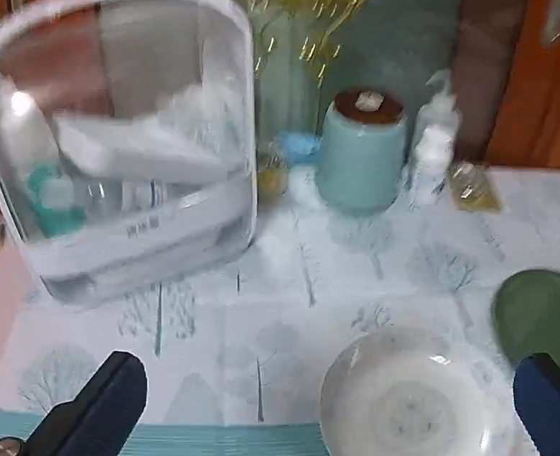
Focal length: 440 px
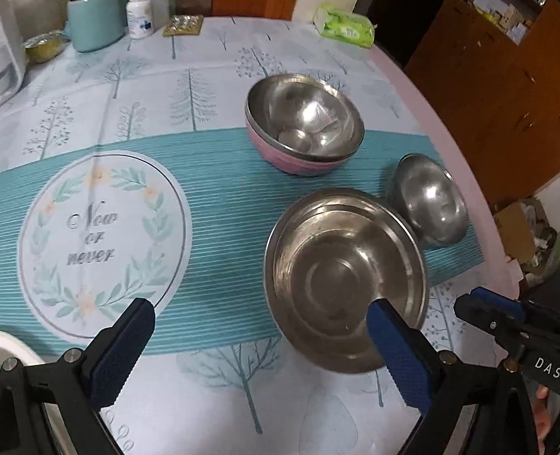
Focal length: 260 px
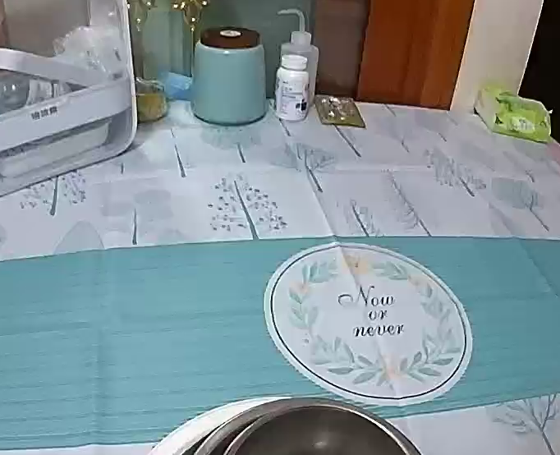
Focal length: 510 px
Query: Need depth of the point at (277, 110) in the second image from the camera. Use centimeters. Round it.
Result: 25 cm
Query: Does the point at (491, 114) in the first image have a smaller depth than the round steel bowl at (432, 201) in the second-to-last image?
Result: no
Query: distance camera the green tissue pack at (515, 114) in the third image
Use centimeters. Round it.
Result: 89 cm
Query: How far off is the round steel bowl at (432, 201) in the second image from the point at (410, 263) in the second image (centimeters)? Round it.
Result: 10 cm
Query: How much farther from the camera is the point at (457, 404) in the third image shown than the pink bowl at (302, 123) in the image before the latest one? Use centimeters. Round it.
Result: 13 cm
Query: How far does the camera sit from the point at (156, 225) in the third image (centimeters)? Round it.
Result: 55 cm
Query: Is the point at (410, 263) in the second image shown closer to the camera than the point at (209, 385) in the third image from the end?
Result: yes
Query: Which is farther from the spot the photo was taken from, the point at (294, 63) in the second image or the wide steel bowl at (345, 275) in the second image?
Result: the point at (294, 63) in the second image
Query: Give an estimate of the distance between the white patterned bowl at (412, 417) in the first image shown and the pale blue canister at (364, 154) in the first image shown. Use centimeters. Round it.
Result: 30 cm
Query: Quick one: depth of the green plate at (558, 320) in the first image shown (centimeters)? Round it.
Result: 43 cm
